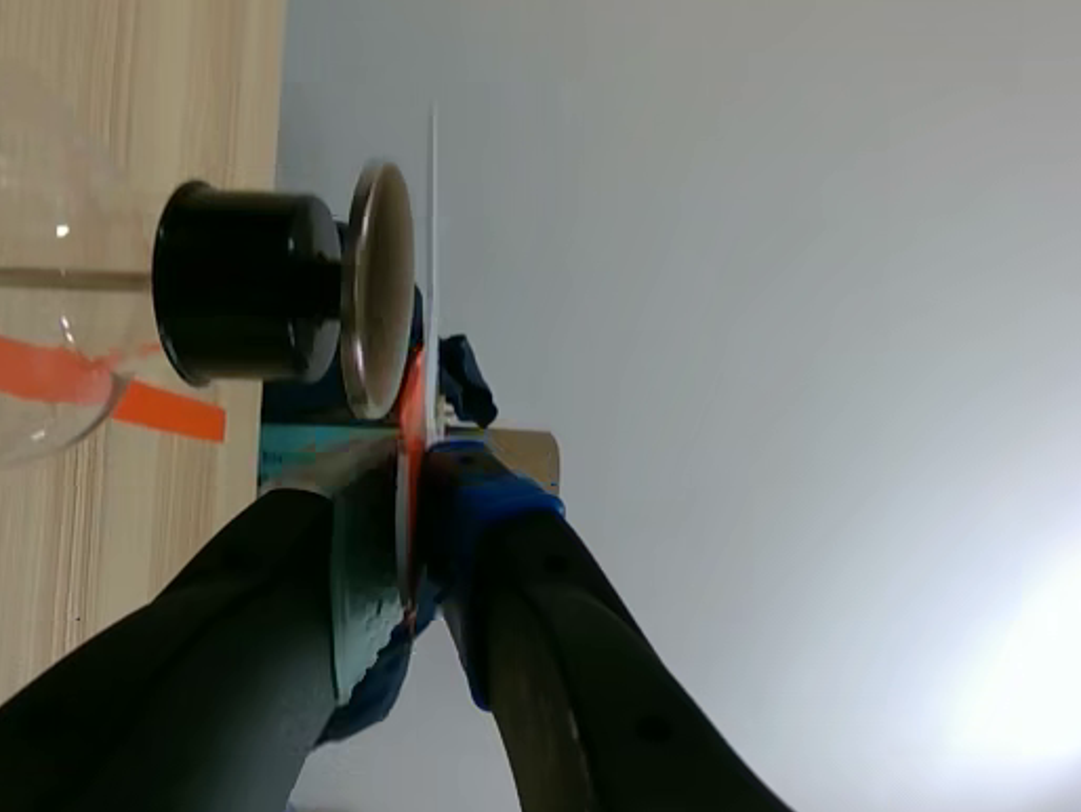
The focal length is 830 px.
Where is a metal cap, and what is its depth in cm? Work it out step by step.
Location: (373, 287)
Edges: (370, 419), (386, 163)
Apparent size = √((386 - 370)² + (419 - 163)²) = 256 px
Actual size ≈ 4.8 cm
Depth = focal length · actual size / apparent size = 830 · 4.8 / 256 = 15.6 cm
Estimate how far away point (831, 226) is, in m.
1.024
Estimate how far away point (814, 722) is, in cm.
159.7
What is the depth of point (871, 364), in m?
1.123
